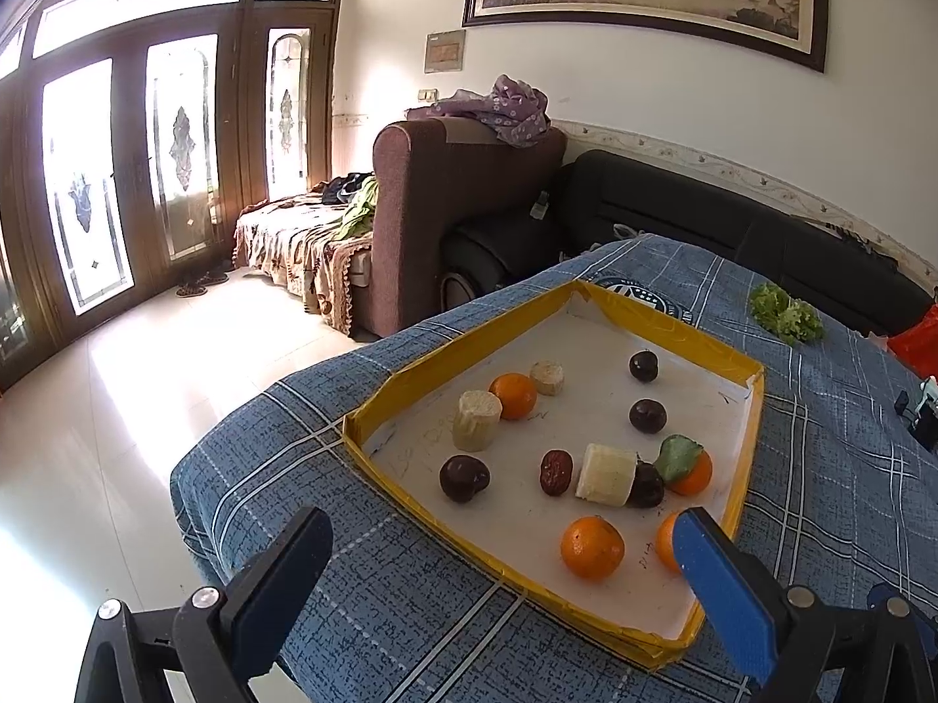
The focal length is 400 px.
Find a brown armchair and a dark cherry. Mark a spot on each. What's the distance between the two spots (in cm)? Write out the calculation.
Brown armchair: at (441, 172), depth ≈ 121.8 cm
Dark cherry: at (463, 475), depth ≈ 22.4 cm
Difference across the image ≈ 80.9 cm
Depth difference = 121.8 − 22.4 = 99.4 cm
Distance = √(difference across the image² + depth difference²) = √(80.9² + 99.4²) = 128.2 cm
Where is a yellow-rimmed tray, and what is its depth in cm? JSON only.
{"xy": [645, 614], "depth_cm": 18.4}
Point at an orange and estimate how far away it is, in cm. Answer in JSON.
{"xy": [591, 543], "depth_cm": 18.9}
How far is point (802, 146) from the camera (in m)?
1.089
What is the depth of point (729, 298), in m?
0.560
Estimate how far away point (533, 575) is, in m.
0.199
